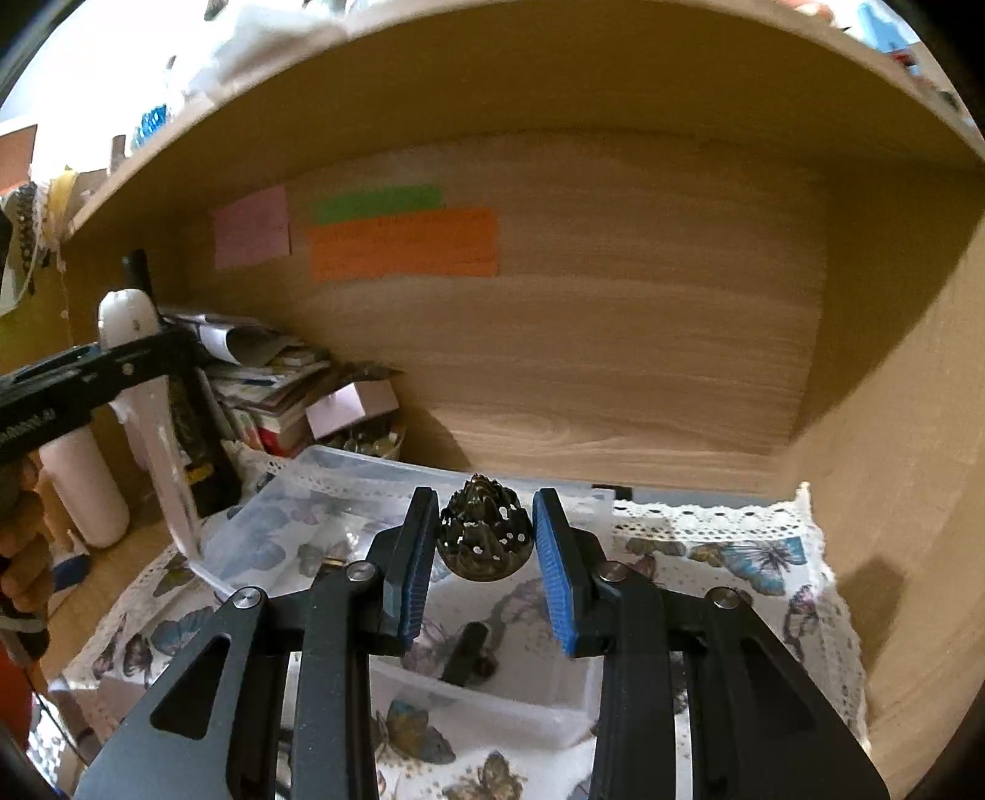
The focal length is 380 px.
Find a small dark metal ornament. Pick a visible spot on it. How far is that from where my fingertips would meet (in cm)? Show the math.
Where the fingertips would meet: at (486, 513), depth ≈ 12.9 cm
Small dark metal ornament: at (487, 532), depth ≈ 10.4 cm
Forward = object depth - fingertip depth = 10.4 - 12.9 = -2.5 cm
Right of the fingertips ≈ 0.0 cm
Down from the fingertips ≈ -0.2 cm
Distance = sqrt(forward^2 + right^2 + down^2) = sqrt((-2.5)^2 + 0.0^2 + (-0.2)^2) = 2.5 cm
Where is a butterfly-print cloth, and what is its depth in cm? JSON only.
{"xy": [757, 562], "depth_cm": 24.2}
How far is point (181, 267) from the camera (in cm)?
40.6
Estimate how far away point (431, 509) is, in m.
0.105
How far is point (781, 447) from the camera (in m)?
0.309
